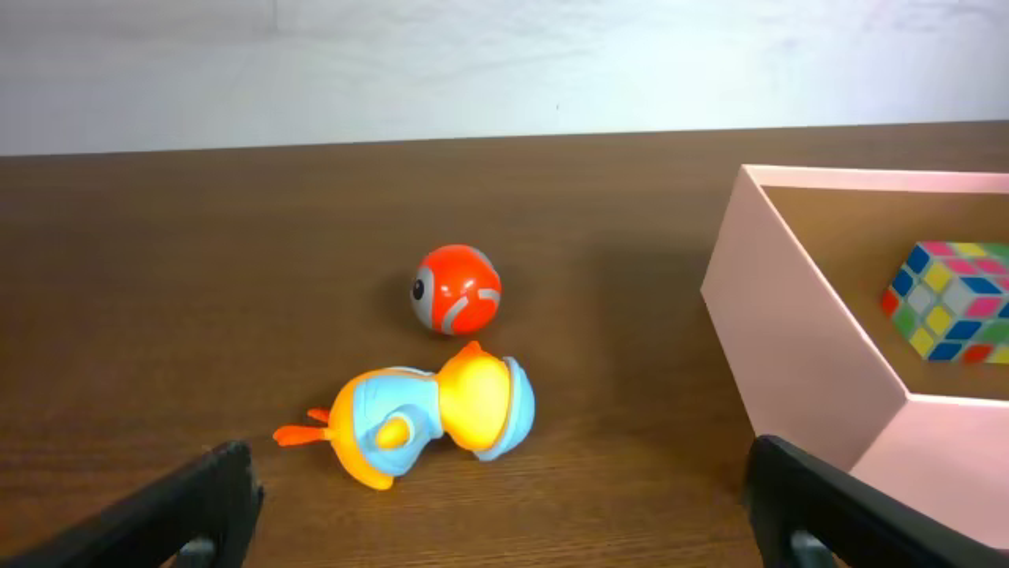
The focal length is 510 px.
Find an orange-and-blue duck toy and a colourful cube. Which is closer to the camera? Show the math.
Orange-and-blue duck toy: pixel (401, 404), depth: about 23.7 cm
Colourful cube: pixel (948, 292), depth: about 30.5 cm
Depths: 23.7 < 30.5
Closer: orange-and-blue duck toy
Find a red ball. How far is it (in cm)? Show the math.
Pixel: (457, 284)
Edge pixels: (456, 245), (456, 333)
Size in pixels = 333 - 245 = 88 px
Physical size: about 5.5 cm
Depth = focal length * physical size / size in pixels = 510 * 5.5 / 88 = 31.9 cm
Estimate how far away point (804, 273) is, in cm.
23.8
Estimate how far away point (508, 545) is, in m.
0.24
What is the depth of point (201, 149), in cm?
59.0
